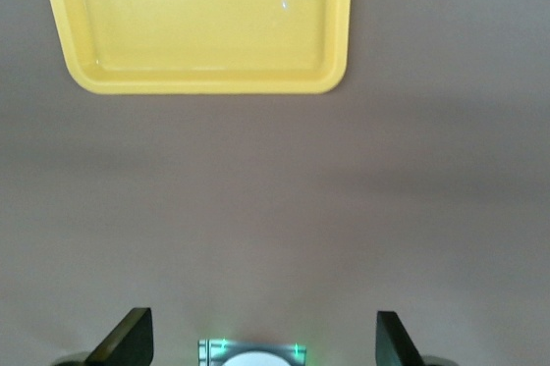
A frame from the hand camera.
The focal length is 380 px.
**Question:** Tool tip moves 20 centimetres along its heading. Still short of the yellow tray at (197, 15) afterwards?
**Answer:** yes

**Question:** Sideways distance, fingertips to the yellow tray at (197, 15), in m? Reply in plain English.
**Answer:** The left/right gap between the gripper fingers and the yellow tray at (197, 15) measures 0.100 metres left.

